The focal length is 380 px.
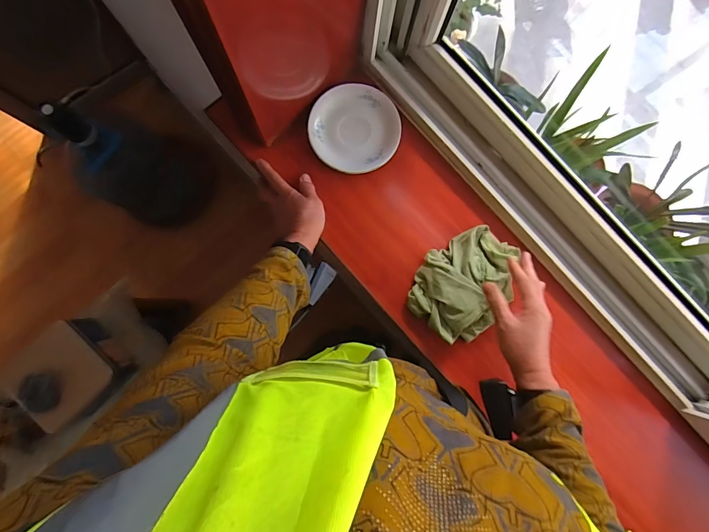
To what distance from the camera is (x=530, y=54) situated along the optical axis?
1.487m

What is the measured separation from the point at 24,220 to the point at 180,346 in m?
1.490

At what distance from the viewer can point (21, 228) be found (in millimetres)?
1399

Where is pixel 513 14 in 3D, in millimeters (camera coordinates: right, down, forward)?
(618, -979, 1490)

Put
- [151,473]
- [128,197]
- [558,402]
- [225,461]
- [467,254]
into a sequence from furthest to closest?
[128,197] > [467,254] > [558,402] > [225,461] > [151,473]

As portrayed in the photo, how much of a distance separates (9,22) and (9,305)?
953 mm

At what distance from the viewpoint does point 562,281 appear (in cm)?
60.6

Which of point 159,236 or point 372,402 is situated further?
point 159,236

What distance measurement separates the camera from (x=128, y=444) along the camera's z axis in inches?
9.34

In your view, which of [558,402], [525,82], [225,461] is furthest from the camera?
[525,82]

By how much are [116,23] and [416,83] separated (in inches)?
44.83

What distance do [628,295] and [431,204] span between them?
335 millimetres

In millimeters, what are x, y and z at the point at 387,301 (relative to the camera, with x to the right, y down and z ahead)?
(52, 56, 607)

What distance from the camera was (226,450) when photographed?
0.223 metres

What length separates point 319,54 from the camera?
0.655m

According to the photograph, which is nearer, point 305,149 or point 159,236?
point 305,149

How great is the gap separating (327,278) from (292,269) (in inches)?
2.87

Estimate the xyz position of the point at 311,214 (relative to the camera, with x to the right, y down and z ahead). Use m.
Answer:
(-0.063, -0.076, 0.560)

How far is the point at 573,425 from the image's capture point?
0.435 metres

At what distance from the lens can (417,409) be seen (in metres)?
0.311

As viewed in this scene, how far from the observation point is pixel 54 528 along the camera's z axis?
0.158 metres

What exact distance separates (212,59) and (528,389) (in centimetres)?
53.4

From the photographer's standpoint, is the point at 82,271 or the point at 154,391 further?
the point at 82,271
